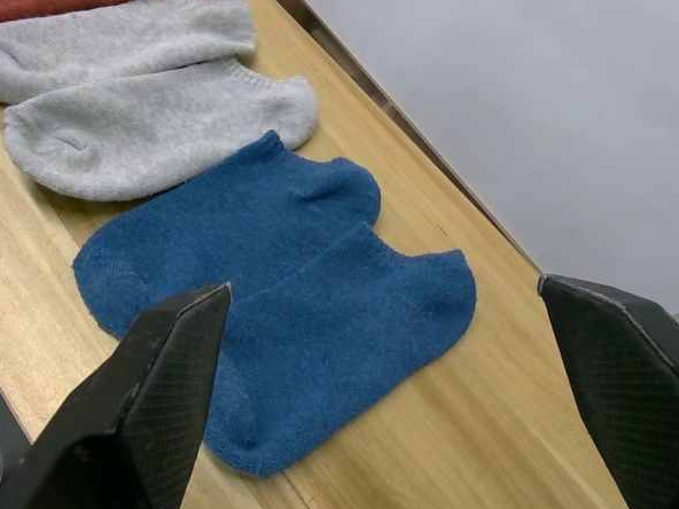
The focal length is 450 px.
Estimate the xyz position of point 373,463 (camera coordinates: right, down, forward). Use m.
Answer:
(0.017, 0.103, 0.221)

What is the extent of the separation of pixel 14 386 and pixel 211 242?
0.362ft

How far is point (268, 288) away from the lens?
0.24 meters

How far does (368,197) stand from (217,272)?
0.11 meters

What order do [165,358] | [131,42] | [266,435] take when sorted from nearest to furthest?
[165,358] < [266,435] < [131,42]

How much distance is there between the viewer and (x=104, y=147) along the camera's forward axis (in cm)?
25.7

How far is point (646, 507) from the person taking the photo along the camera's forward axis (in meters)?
0.07

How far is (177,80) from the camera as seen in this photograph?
0.30 metres

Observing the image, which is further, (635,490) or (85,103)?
(85,103)

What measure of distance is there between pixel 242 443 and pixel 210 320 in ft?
0.41

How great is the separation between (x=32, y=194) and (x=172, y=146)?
80 mm

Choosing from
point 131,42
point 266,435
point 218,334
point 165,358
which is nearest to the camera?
point 165,358

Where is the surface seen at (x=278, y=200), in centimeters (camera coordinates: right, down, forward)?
(-3.9, -3.5, 28.6)

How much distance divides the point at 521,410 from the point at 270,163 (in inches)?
8.68

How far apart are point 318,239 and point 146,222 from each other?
0.10 metres

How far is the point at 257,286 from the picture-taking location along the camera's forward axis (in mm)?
248

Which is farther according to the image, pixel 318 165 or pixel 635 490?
pixel 318 165

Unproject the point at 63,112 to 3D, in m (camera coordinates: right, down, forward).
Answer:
(-0.151, -0.077, 0.243)

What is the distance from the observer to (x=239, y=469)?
0.19 metres

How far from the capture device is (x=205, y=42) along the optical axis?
311 millimetres

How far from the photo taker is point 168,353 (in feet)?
0.23

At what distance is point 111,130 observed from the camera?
26.0 cm

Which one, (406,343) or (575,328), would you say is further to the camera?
(406,343)
